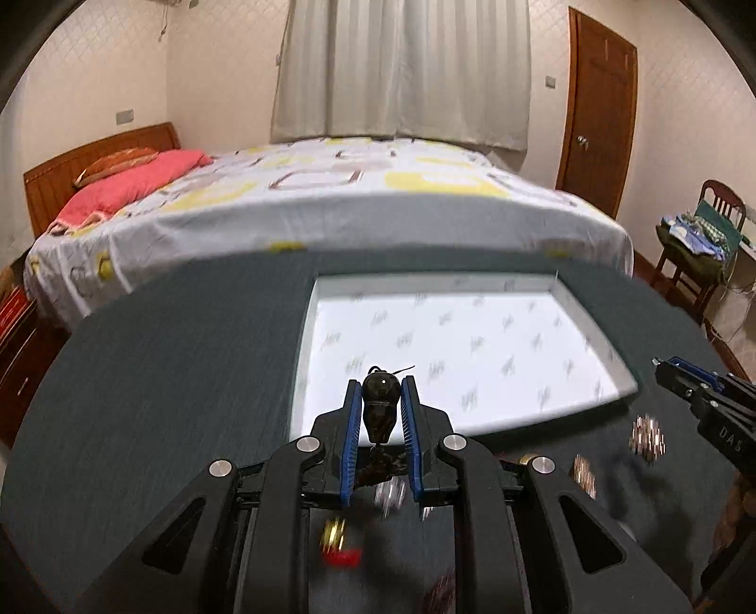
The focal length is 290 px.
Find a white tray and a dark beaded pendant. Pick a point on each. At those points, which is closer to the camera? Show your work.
White tray: pixel (480, 346), depth ≈ 28.6 cm
Dark beaded pendant: pixel (379, 406), depth ≈ 11.4 cm
Compare the depths: 11.4 < 28.6
Closer to the camera: dark beaded pendant
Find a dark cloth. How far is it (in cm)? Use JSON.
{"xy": [189, 378], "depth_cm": 24.6}
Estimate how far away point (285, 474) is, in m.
0.061
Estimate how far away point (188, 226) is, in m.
0.493
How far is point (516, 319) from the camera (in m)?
0.321
